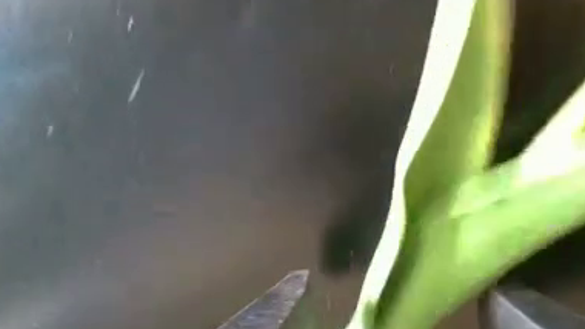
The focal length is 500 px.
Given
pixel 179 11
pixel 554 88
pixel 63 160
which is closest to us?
pixel 554 88

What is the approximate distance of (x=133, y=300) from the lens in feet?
0.451

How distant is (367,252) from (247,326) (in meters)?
0.039

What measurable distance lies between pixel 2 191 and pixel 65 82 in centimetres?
4.0

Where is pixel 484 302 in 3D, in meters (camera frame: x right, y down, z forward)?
(0.038, 0.027, 0.094)

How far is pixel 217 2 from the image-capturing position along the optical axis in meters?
0.103

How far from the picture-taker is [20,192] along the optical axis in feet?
0.457

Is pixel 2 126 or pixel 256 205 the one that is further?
pixel 2 126

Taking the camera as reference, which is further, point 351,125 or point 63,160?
point 63,160

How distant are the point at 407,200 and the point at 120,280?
0.271 feet

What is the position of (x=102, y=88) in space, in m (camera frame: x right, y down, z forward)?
(-0.042, -0.017, 0.119)

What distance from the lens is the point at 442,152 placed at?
0.090m

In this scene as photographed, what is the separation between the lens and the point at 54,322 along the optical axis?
0.152 metres

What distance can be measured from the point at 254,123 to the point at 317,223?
0.083 ft

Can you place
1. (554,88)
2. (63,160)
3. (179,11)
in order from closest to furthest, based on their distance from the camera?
(554,88)
(179,11)
(63,160)

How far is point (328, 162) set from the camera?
10.4 centimetres

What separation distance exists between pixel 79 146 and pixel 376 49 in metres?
0.076

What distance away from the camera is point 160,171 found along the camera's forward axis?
121mm

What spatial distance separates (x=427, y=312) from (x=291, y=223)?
0.035 metres

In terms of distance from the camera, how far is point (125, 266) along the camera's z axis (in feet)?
0.440

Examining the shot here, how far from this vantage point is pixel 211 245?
12.2cm

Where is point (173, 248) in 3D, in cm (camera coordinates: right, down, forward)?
(-2.9, 2.1, 12.6)

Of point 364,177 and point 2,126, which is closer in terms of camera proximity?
point 364,177
